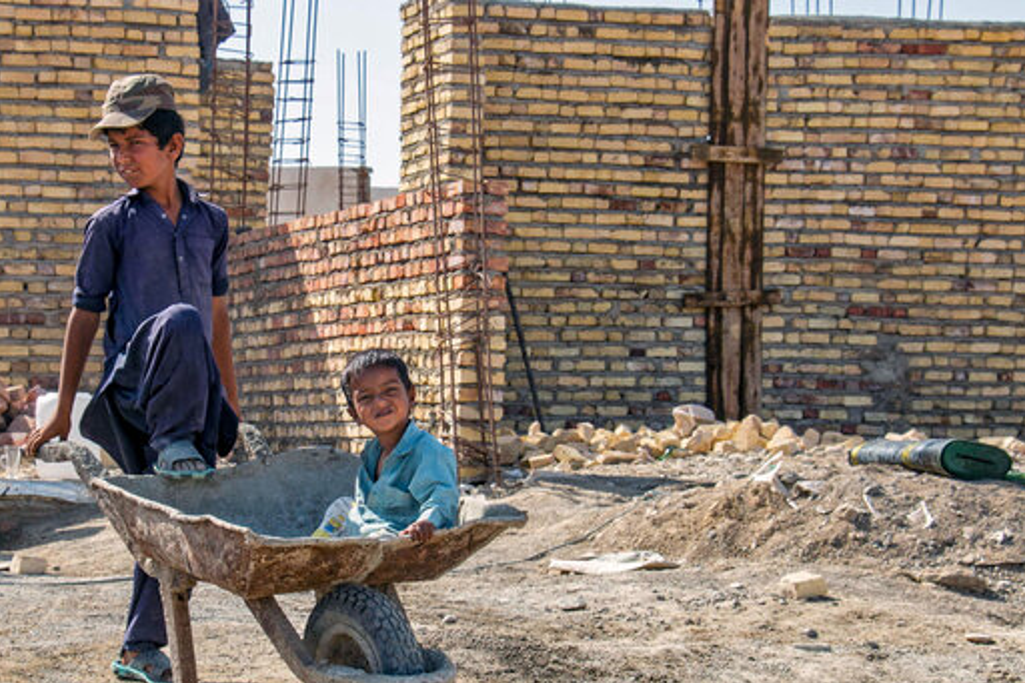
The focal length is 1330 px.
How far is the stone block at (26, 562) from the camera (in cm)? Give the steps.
Opposite edges: (9, 563), (48, 565)
Physical size ≈ 20.3 cm
Size in pixels = √((48 - 9)² + (565 - 563)²) = 39 px
Depth = focal length · physical size / size in pixels = 1330 · 20.3 / 39 = 692.3 cm
